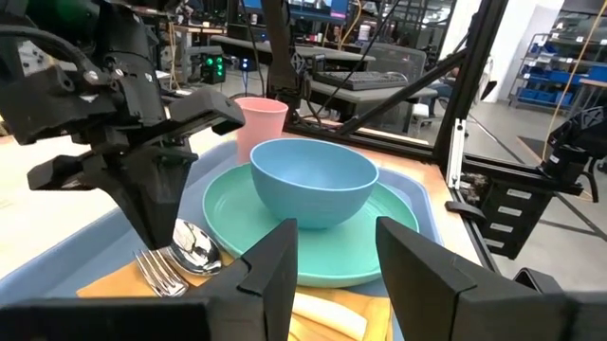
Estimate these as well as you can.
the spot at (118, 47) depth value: 23.2 cm
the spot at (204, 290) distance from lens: 6.0 cm
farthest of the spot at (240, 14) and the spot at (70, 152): the spot at (240, 14)
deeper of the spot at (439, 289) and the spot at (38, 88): the spot at (38, 88)
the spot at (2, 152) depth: 44.3 cm
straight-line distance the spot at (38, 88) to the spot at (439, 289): 23.1 cm
